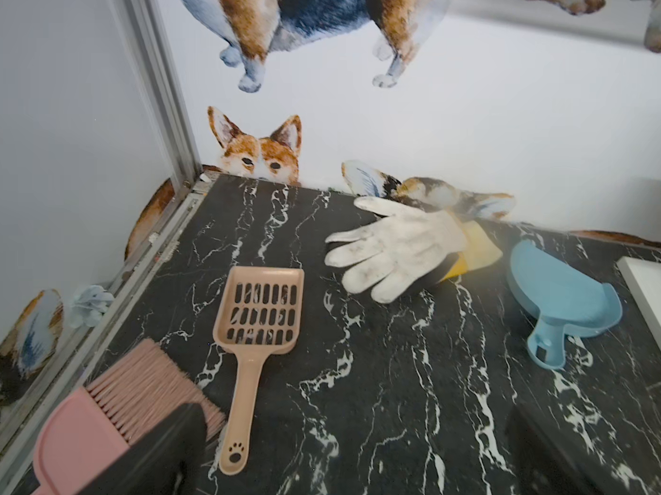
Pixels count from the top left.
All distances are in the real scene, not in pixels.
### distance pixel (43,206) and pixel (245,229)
In the real scene, pixel (43,206) and pixel (245,229) are separated by 206 millimeters, point to point.

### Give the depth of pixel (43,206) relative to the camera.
Pixel (43,206) sits 356 millimeters from the camera.

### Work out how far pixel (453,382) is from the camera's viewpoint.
Relative to the camera, pixel (453,382) sits at a depth of 332 millimeters.

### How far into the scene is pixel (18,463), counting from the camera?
The camera sees pixel (18,463) at a depth of 301 millimeters.

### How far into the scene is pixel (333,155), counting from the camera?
The scene depth at pixel (333,155) is 512 millimeters.

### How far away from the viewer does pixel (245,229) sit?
Looking through the camera, pixel (245,229) is about 464 millimeters away.

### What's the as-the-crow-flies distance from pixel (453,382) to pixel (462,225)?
A straight line from pixel (453,382) to pixel (462,225) would be 211 millimeters long.

